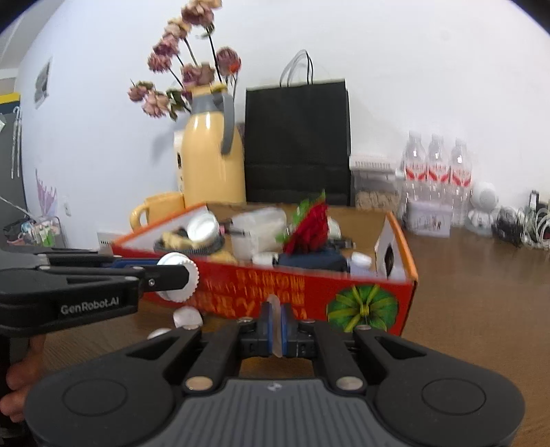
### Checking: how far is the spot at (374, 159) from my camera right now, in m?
Looks like 0.469 m.

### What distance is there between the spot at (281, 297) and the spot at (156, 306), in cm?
About 15.8 cm.

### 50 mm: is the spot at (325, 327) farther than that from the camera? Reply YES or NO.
YES

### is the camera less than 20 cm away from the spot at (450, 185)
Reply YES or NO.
NO

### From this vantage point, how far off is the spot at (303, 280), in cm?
Roughly 19.7 cm.

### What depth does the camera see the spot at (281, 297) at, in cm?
About 21.0 cm from the camera.

